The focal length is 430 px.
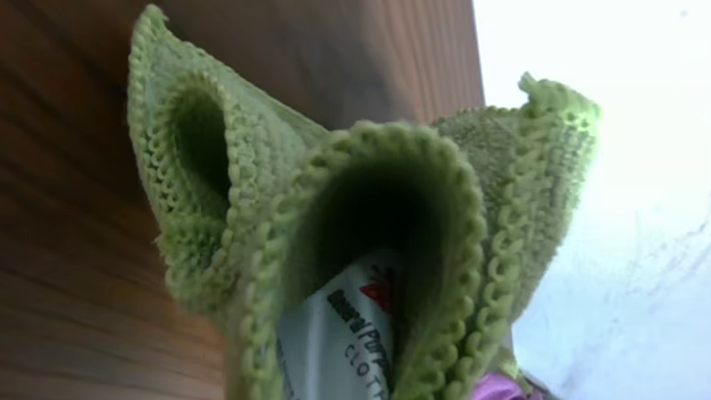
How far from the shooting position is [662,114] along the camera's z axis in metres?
0.27

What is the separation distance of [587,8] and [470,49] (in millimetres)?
60

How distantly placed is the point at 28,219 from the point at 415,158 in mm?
84

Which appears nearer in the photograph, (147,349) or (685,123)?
(147,349)

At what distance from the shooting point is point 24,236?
0.09 meters

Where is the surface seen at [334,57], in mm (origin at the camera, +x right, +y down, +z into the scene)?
(-8, -51, 154)

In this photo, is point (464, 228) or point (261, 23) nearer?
point (464, 228)

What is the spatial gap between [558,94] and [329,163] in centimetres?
3.9

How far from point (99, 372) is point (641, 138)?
327 mm

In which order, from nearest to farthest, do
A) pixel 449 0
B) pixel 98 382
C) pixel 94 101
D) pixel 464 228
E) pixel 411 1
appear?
pixel 464 228
pixel 94 101
pixel 98 382
pixel 411 1
pixel 449 0

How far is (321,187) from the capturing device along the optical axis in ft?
0.21

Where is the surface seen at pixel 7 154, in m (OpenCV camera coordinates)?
(-0.070, -0.009, 0.082)

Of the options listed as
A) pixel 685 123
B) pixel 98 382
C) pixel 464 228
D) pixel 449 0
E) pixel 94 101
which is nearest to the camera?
pixel 464 228

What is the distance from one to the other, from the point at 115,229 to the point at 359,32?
10.9cm

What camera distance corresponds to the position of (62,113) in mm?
88

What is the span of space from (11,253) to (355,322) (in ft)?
0.25

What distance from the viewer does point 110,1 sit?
8.8cm

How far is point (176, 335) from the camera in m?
0.14

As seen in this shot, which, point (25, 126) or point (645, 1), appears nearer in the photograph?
point (25, 126)

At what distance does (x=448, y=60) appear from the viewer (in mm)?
233

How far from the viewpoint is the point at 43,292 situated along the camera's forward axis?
9.7 cm

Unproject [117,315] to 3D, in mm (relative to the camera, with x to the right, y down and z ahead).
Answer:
(-66, 32, 115)

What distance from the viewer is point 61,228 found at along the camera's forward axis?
0.10m
